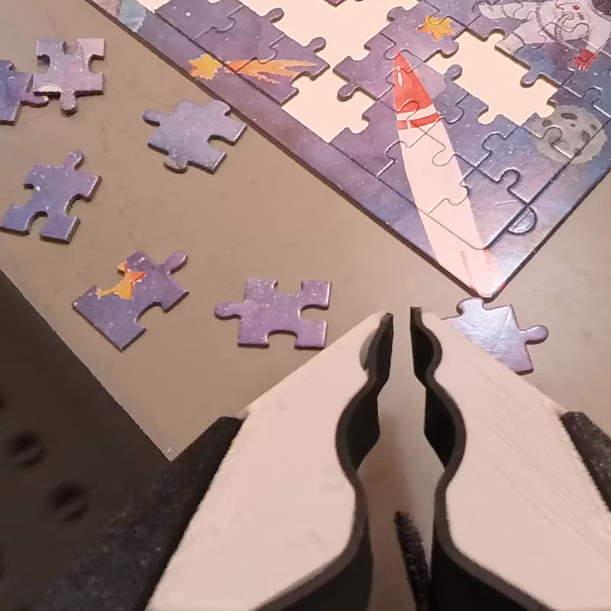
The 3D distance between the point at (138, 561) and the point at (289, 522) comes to 0.020 m.
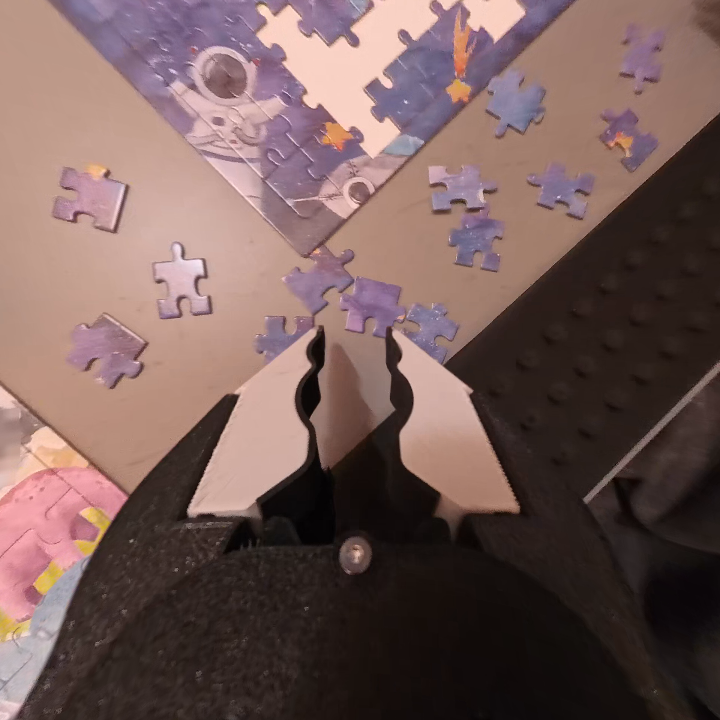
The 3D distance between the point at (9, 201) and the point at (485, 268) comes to 0.261 m.
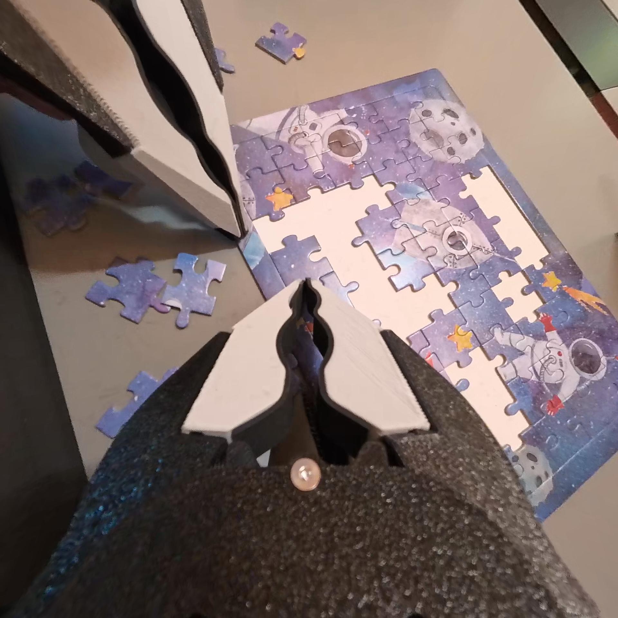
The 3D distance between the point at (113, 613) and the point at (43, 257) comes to 0.170 m.
